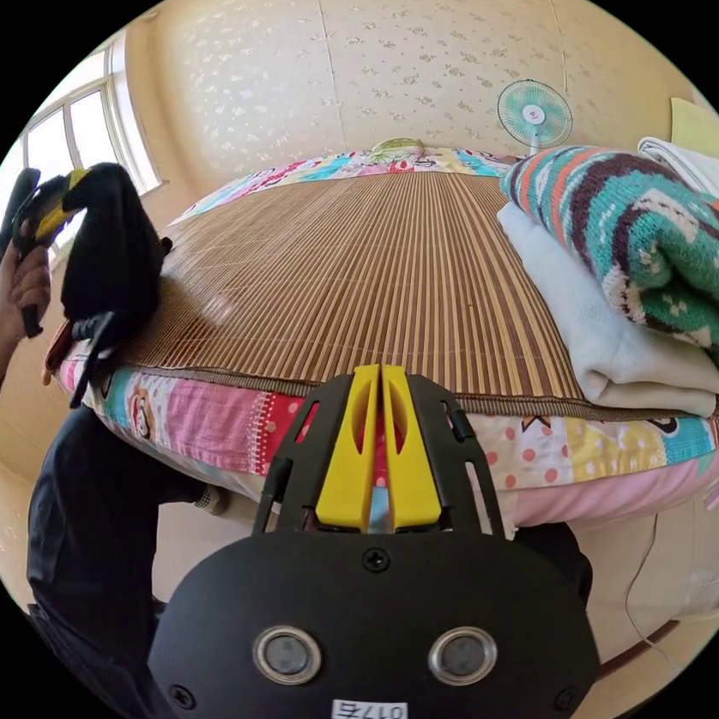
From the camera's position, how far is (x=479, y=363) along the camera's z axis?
0.188 metres

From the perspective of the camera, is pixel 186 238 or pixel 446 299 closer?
pixel 446 299

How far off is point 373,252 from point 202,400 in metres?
0.275

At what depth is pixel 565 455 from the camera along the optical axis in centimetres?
12.6

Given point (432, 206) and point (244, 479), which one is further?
point (432, 206)

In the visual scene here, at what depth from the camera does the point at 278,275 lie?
1.019 feet

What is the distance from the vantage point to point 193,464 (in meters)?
0.185

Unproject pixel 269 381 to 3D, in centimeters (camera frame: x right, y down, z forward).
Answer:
(-8.0, 1.8, 20.4)

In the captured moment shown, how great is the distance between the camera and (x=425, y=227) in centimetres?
35.2

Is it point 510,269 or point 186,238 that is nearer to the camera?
point 510,269

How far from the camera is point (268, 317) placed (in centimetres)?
25.8

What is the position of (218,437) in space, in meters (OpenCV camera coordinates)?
(-0.123, 0.065, 0.182)

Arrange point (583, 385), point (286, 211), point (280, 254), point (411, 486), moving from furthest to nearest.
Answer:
point (286, 211), point (280, 254), point (583, 385), point (411, 486)

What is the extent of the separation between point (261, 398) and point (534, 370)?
238 millimetres

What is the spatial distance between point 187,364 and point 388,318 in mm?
228

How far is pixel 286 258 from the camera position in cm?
33.8

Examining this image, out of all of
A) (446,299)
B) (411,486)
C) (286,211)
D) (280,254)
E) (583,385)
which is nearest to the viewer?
(411,486)

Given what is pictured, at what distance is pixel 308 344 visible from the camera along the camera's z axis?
22.4cm

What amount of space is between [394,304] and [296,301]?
0.365 ft

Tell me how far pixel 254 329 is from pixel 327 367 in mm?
106

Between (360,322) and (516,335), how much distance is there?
0.504 feet

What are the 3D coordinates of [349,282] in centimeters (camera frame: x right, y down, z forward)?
(-1.2, -9.0, 27.6)

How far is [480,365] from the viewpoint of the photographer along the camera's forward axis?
0.611 ft
